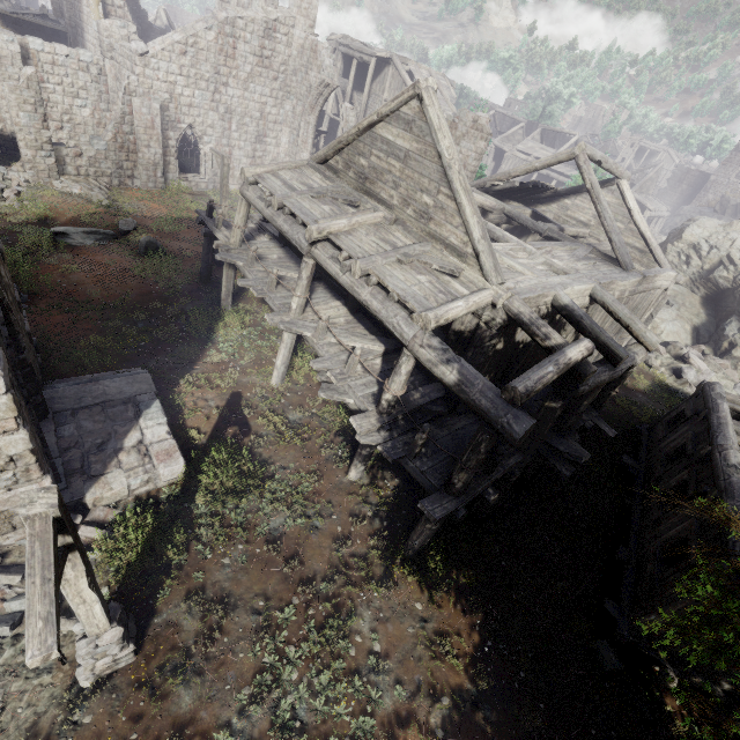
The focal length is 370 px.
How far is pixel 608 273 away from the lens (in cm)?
1325

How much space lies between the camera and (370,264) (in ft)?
28.8

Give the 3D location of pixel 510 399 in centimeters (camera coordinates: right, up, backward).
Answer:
(250, -53, -659)

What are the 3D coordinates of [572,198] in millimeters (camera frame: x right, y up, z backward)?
(10703, 9056, -19516)

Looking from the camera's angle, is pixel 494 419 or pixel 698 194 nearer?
pixel 494 419

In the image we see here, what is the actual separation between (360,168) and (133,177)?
18924mm

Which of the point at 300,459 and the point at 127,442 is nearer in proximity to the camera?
the point at 127,442

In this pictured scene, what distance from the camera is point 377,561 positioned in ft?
28.8

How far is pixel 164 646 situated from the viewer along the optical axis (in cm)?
670

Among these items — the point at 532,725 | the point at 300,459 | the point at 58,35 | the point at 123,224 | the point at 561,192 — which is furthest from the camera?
the point at 58,35

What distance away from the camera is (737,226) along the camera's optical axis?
23266 millimetres

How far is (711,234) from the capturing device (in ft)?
77.9

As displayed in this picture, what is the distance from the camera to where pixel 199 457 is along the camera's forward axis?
9820 mm

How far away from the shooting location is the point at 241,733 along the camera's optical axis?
607cm

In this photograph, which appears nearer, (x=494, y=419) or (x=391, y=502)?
(x=494, y=419)

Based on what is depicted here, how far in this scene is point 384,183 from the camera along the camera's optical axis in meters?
10.8

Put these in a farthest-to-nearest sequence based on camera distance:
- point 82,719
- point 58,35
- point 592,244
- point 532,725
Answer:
1. point 58,35
2. point 592,244
3. point 532,725
4. point 82,719

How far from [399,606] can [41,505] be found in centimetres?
705

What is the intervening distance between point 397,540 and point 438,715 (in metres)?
3.18

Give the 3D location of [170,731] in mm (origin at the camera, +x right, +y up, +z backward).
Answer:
(-3184, -5768, -5906)

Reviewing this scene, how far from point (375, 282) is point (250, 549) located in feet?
22.0

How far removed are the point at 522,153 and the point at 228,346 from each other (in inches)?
1817

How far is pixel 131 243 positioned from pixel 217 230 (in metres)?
7.09
